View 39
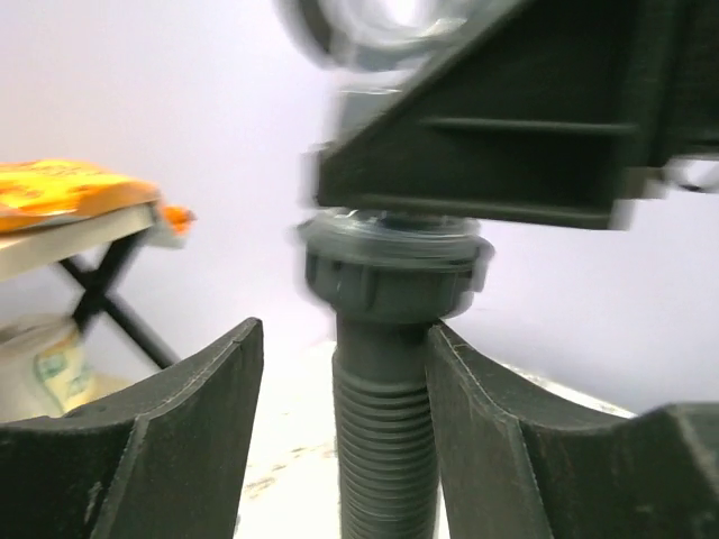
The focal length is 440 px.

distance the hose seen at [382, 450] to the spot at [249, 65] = 70.2 cm
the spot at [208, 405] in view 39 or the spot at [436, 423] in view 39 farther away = The spot at [436, 423] in view 39
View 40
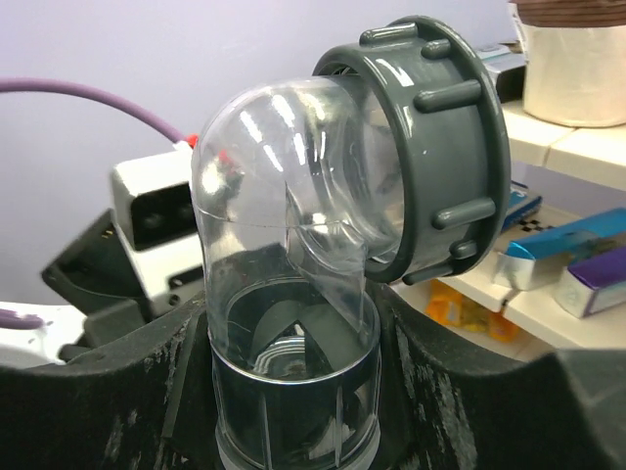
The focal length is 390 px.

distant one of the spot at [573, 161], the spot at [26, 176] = The spot at [26, 176]
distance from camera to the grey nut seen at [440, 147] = 8.0 cm
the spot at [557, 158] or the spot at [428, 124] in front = The spot at [428, 124]
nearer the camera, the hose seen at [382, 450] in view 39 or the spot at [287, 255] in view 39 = The hose seen at [382, 450] in view 39
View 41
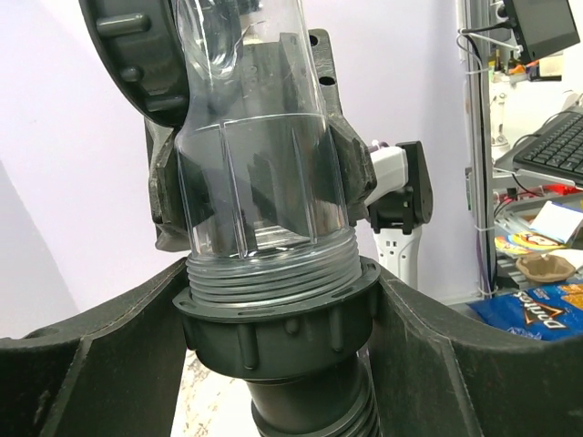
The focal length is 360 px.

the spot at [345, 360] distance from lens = 10.9 cm
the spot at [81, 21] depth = 69.0 cm
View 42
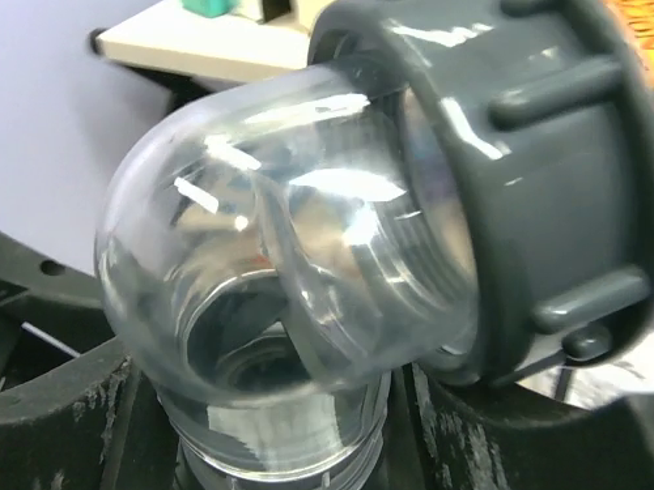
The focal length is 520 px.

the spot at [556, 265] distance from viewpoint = 7.1 cm
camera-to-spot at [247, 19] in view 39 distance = 68.3 cm
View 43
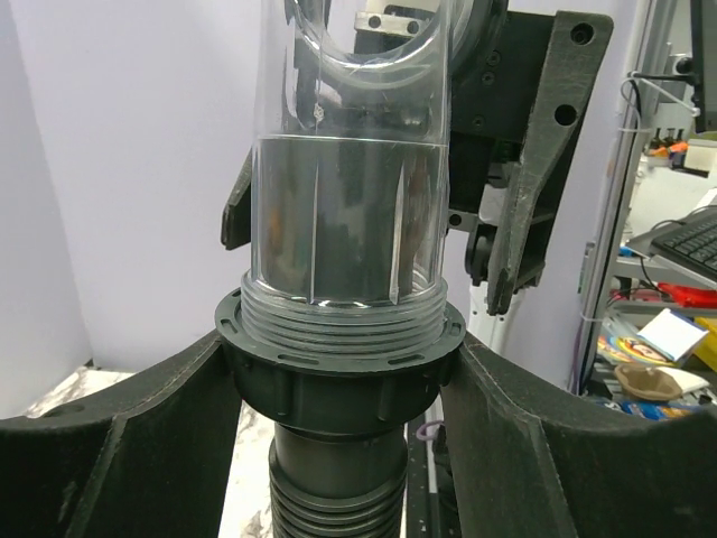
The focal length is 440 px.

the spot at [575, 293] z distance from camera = 82.3 cm
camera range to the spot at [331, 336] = 9.6 cm
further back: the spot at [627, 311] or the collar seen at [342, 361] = The spot at [627, 311]
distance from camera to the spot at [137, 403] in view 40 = 6.9 cm
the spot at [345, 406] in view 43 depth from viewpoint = 9.8 cm
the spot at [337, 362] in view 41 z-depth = 10.0 cm
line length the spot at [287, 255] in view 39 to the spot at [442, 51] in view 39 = 76.6 cm
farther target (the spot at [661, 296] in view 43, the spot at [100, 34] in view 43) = The spot at [661, 296] in view 43
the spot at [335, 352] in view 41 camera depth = 9.9 cm
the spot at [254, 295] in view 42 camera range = 8.0 cm
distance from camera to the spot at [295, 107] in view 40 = 8.4 cm
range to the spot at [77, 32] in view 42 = 53.7 cm
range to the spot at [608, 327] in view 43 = 115.5 cm
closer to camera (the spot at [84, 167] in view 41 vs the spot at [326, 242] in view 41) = The spot at [326, 242] in view 41
